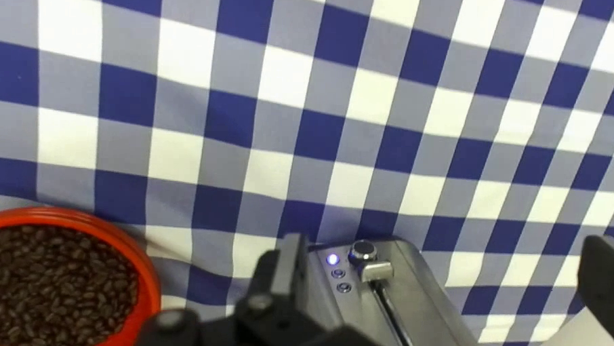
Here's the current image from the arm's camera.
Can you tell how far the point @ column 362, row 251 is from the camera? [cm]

44.9 centimeters

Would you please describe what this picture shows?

A camera view looks down on a checked cloth with a container of dark brown beans at the left, a silver appliance with a lit indicator at the bottom, and dark gripper parts in the foreground.

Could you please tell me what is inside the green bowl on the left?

The bowl is red-orange; it holds coffee beans

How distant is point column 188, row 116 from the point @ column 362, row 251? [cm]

19.1 centimeters

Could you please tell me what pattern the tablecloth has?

Blue and white checks

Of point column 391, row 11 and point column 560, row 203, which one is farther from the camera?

point column 560, row 203

